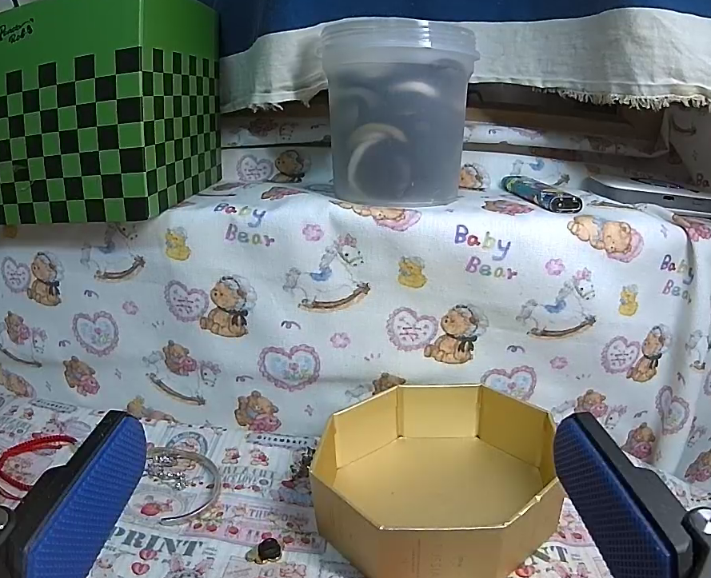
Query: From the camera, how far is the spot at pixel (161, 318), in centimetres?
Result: Approx. 28.1 cm
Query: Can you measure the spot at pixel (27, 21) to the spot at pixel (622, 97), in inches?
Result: Approx. 13.2 in
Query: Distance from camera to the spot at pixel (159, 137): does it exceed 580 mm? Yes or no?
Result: No
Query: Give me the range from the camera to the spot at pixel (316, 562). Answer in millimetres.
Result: Approx. 200 mm
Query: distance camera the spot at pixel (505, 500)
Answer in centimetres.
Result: Approx. 23.1 cm
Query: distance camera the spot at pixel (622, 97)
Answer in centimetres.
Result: Approx. 22.9 cm
